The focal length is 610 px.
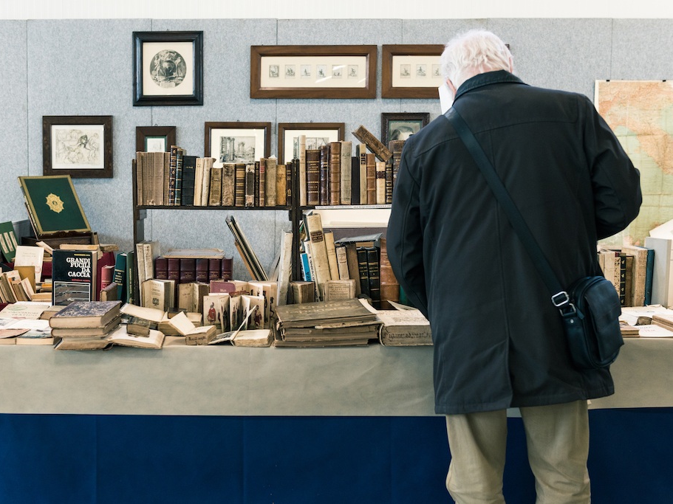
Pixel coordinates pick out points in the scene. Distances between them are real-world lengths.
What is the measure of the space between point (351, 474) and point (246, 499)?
0.37 meters

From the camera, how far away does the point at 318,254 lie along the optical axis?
7.79 feet

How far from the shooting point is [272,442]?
208 centimetres

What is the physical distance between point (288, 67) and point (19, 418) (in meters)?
2.93

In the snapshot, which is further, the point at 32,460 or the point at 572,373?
the point at 32,460

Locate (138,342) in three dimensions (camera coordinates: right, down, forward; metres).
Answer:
(-0.66, 0.30, 2.03)

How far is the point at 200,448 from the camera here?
2.08 metres

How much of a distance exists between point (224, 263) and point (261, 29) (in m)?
2.24

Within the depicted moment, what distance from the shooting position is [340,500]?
2086 mm

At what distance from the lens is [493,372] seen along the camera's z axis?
151 centimetres

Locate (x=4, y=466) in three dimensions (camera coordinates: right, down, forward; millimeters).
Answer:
(-1121, 726, 2070)

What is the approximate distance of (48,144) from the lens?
4.30m

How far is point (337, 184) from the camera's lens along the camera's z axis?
238cm

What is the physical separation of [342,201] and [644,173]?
2.80 meters

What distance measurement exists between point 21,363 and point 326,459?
108 centimetres

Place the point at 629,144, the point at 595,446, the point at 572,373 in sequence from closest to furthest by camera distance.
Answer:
the point at 572,373
the point at 595,446
the point at 629,144

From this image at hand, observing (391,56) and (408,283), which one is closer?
(408,283)

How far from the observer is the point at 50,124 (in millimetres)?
4287

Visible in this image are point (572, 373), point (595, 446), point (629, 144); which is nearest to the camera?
point (572, 373)

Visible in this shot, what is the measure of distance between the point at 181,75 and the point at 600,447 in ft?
11.5

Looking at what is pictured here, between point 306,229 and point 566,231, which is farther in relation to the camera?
point 306,229

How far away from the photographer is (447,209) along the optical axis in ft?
5.18

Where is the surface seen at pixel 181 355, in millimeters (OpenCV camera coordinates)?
(-525, 350, 2062)
